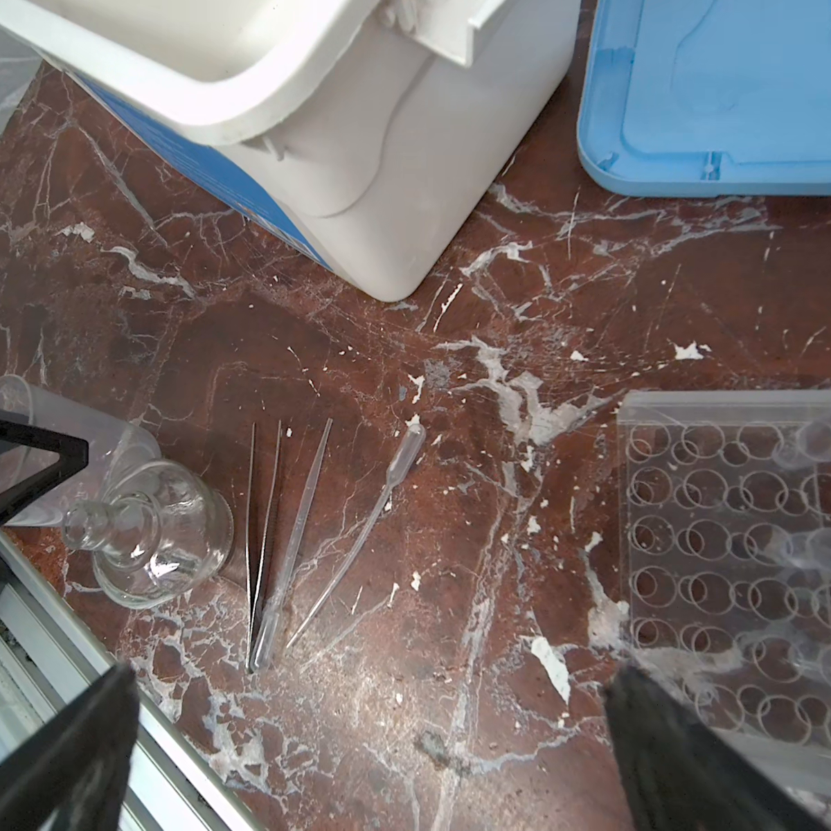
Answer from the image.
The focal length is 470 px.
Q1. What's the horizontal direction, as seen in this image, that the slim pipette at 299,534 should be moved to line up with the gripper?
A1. right

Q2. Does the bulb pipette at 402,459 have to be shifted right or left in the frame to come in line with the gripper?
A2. left

